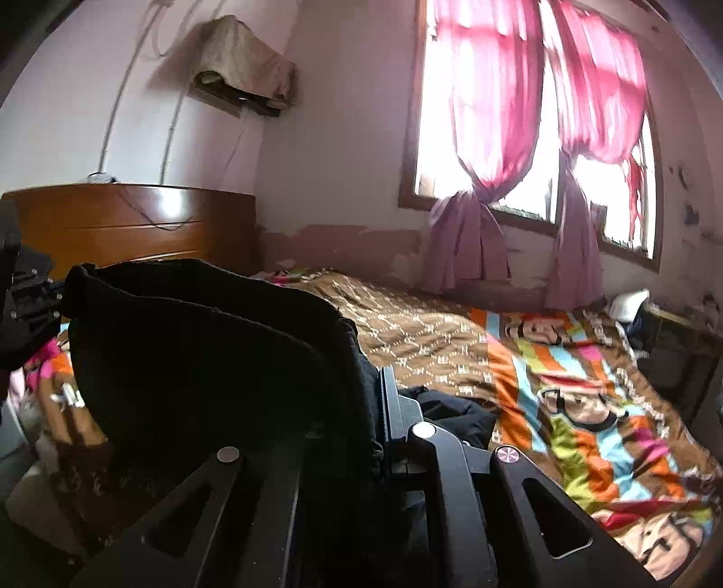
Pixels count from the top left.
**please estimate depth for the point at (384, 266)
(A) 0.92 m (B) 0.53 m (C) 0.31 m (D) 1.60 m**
D

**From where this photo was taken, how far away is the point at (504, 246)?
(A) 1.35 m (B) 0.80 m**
A

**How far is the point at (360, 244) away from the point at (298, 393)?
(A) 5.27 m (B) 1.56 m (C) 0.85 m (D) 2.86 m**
B

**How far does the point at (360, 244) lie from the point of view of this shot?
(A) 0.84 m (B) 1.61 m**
B

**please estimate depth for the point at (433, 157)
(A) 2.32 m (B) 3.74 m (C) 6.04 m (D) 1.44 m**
D

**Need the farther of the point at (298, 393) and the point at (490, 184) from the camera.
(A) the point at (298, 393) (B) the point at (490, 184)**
B

